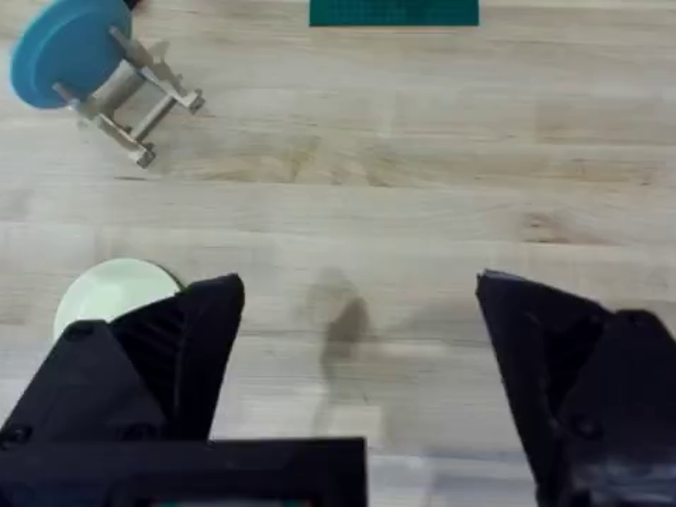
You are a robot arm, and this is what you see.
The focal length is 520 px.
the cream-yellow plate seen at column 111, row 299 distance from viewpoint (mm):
449
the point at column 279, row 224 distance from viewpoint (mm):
455
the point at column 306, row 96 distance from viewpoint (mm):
475
